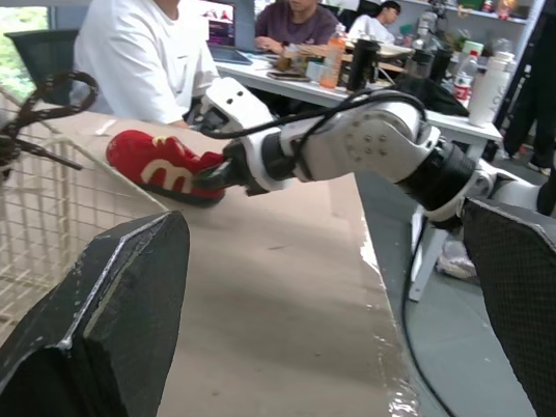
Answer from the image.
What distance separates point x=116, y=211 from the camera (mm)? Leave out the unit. 414
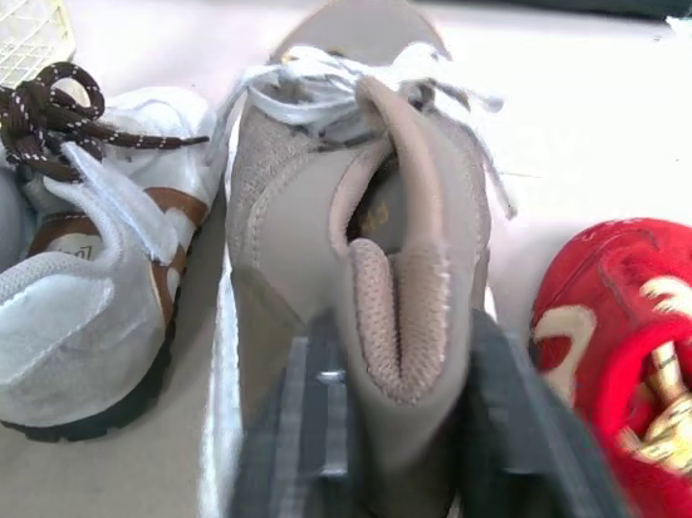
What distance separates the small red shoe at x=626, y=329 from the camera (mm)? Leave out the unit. 142
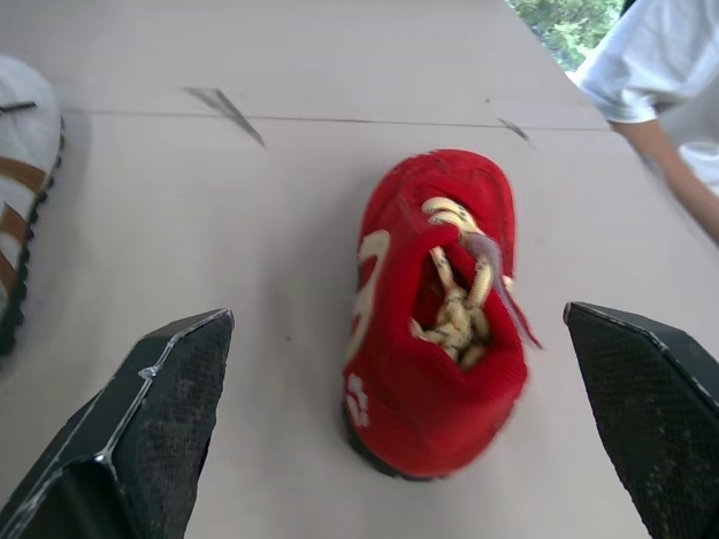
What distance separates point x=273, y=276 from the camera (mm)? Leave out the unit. 189
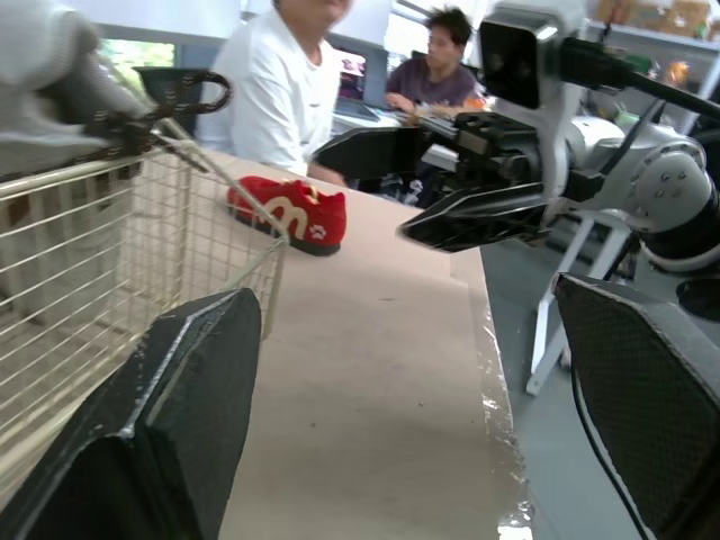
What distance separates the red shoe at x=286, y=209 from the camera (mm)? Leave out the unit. 467
